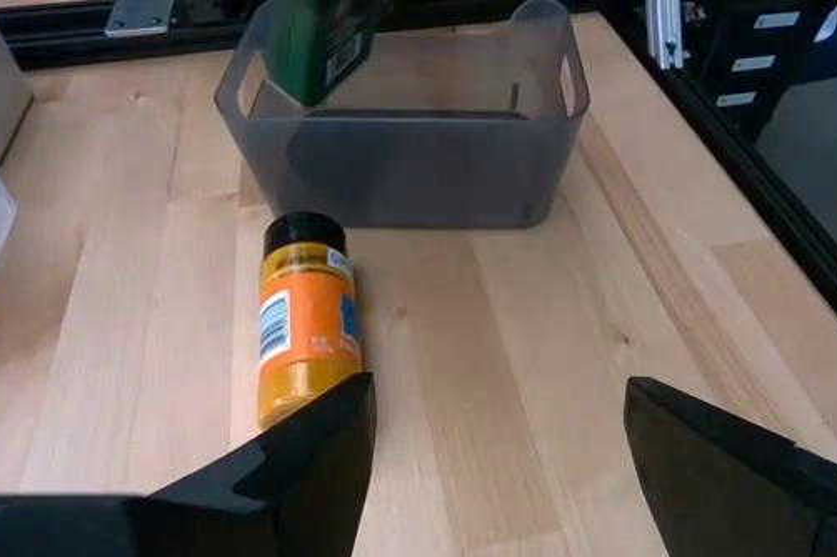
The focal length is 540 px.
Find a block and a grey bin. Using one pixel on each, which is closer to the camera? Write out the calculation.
Block: at (317, 40), depth: about 25.3 cm
Grey bin: at (399, 150), depth: about 28.9 cm
Comparison: 25.3 < 28.9
Closer to the camera: block
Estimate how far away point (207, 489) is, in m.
0.061
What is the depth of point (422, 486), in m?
0.246
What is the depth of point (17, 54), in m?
0.450
